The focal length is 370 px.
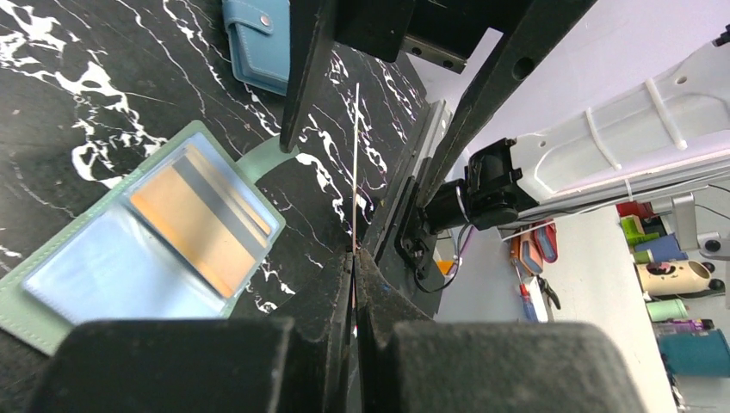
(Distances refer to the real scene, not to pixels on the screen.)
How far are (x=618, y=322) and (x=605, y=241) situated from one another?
2.053 ft

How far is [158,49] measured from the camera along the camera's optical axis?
25.8 cm

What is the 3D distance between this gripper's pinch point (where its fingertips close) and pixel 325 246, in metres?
0.198

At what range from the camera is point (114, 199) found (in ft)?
0.675

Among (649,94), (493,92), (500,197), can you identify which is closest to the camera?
(493,92)

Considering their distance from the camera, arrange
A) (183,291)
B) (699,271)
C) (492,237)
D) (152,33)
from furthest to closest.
(699,271) > (492,237) > (152,33) > (183,291)

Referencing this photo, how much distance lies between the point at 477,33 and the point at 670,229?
140.99 inches

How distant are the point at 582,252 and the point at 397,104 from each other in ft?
8.413

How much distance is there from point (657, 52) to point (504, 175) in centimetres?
36.4

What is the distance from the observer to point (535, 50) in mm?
154

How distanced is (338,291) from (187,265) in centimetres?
16.5

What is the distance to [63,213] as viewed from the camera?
0.622 ft

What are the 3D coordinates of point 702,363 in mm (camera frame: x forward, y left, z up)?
(2009, -1875, -837)

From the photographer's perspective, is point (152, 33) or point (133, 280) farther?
point (152, 33)

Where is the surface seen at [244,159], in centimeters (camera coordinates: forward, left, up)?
(28.8, 8.9, 3.9)

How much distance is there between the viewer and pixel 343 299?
92 millimetres

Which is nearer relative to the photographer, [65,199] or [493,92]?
[493,92]

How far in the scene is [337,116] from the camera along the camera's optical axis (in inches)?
16.42

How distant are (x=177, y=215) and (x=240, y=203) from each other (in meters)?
0.049

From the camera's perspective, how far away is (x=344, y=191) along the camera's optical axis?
0.392 metres

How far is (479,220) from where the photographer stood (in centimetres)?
45.1

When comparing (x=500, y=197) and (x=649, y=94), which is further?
(x=500, y=197)

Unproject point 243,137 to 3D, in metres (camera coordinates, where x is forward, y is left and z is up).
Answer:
(0.300, 0.093, 0.059)

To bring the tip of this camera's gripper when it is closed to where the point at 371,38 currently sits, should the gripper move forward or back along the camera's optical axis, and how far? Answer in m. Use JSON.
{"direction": "forward", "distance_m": 0.057}

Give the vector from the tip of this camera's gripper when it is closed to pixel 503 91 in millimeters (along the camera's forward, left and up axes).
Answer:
(17, -67, 71)

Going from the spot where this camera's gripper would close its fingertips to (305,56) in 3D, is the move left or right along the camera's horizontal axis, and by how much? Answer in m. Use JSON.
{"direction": "left", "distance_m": 0.022}

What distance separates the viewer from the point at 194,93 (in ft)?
0.896
